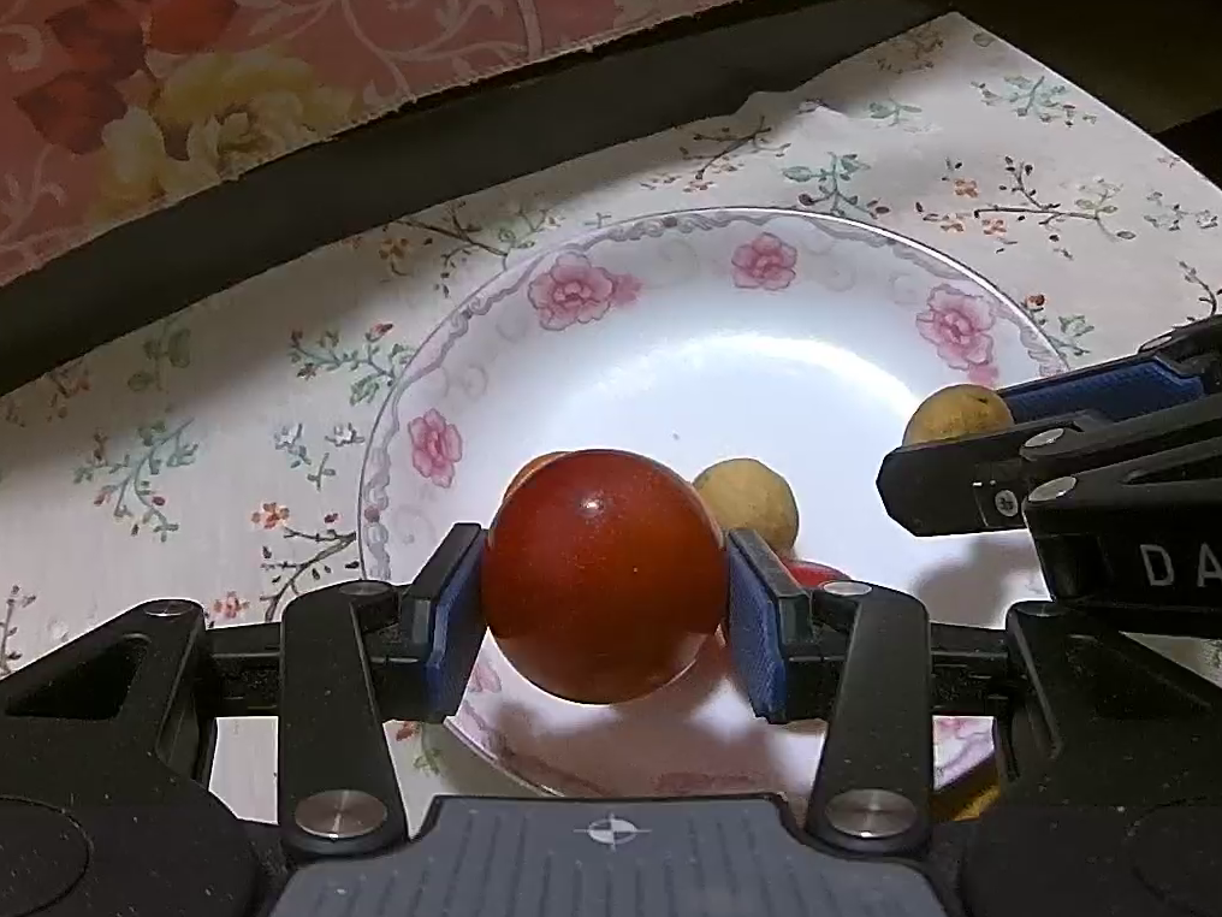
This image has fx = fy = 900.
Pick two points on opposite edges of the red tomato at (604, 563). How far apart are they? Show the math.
Real size ≈ 3.9 cm
Edge pixels: (604, 449), (604, 703)
Size in pixels = 703 - 449 = 254 px
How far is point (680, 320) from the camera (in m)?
0.270
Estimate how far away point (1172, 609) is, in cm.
9.1
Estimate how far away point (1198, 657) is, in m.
0.182
